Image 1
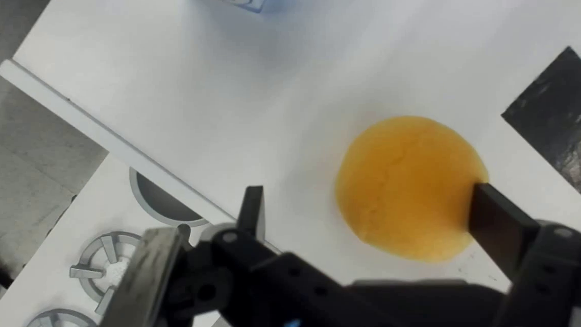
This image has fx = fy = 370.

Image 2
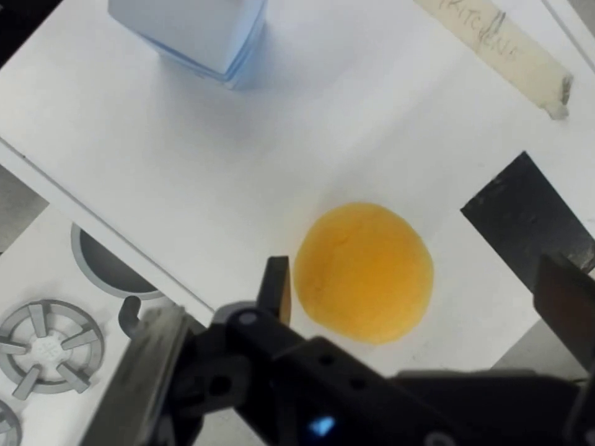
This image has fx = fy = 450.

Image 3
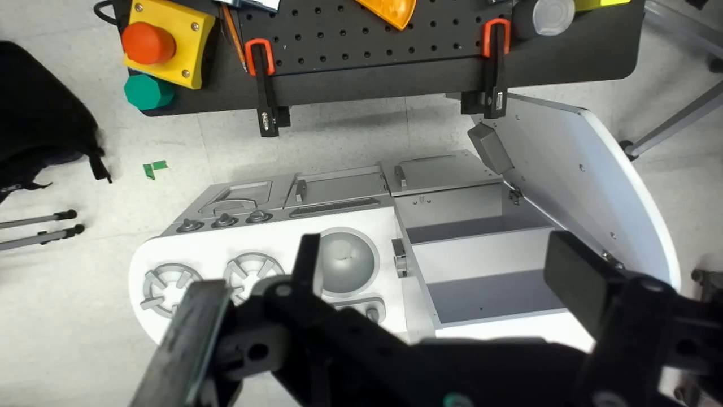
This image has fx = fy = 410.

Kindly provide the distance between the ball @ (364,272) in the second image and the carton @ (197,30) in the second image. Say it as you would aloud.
Five inches.
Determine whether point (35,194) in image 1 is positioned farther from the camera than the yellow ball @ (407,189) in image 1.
Yes.
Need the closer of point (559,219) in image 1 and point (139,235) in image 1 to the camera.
Point (559,219) in image 1.
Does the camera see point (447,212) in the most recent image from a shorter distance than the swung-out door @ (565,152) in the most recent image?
No.
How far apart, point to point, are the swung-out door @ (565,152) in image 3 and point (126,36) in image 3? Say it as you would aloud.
Twenty inches.
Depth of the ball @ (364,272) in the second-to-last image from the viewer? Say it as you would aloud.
Eight inches.
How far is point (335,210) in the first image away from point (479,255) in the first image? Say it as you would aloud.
Four inches.
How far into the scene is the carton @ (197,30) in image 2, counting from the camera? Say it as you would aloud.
Six inches.
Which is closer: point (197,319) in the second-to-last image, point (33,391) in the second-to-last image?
Point (197,319) in the second-to-last image.
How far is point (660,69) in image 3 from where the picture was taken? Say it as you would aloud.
Forty-eight inches.
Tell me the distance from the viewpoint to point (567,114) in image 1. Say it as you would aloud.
Eight inches.
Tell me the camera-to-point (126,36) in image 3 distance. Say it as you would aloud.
Seventeen inches.
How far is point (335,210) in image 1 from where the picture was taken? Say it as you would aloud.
Eight inches.
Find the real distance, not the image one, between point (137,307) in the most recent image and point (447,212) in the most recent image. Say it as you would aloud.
Twenty-eight inches.
